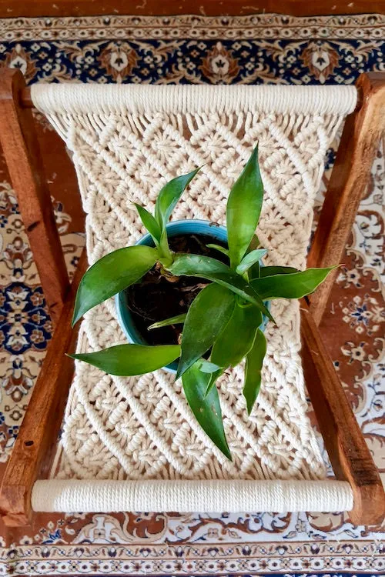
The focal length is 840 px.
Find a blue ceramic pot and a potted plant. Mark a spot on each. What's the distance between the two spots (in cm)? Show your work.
Blue ceramic pot: pixel (148, 241), depth ≈ 89.1 cm
Potted plant: pixel (195, 298), depth ≈ 81.9 cm
Offset across the image ≈ 7.7 cm
Depth offset = 89.1 − 81.9 = 7.2 cm
Total distance = √(offset across the image² + depth offset²) = √(7.7² + 7.2²) = 10.5 cm
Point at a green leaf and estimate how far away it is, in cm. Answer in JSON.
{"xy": [243, 209], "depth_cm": 80.1}
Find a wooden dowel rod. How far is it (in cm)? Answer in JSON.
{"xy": [29, 100], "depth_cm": 91.8}
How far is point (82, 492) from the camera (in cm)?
89.5
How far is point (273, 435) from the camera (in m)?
0.951
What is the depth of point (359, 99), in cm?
93.3
